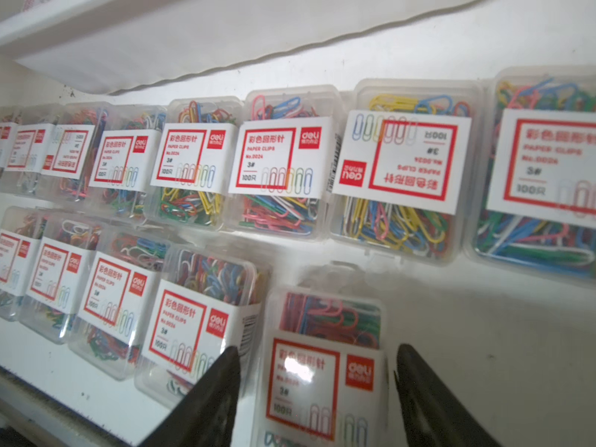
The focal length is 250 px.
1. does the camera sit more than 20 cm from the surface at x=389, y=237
no
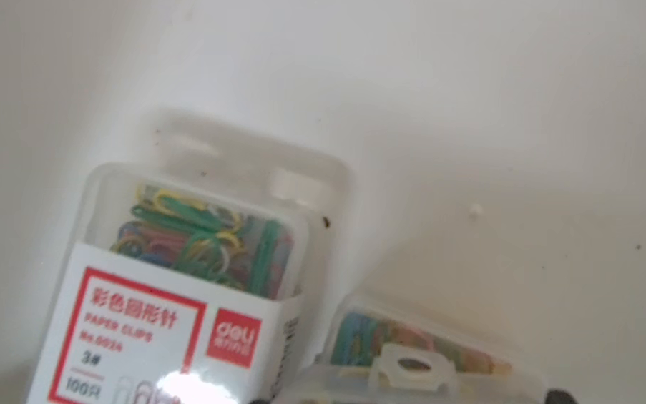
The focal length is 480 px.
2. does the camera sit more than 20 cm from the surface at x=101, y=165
no
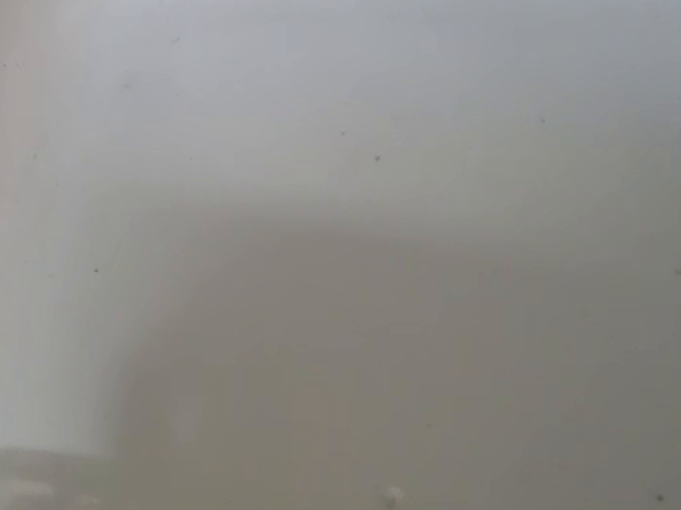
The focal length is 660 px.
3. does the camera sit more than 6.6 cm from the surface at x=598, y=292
yes
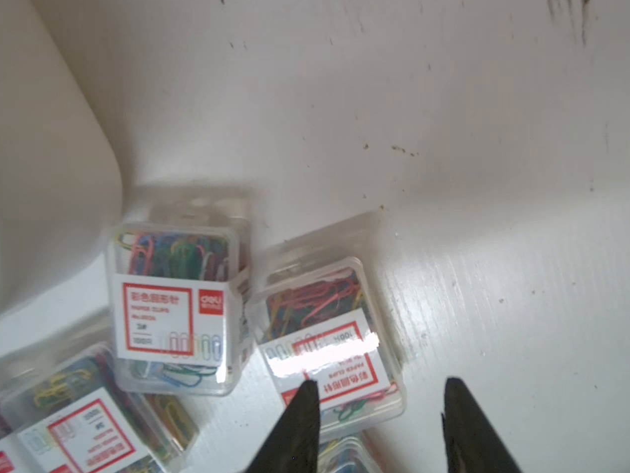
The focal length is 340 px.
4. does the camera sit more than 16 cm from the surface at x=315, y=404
no
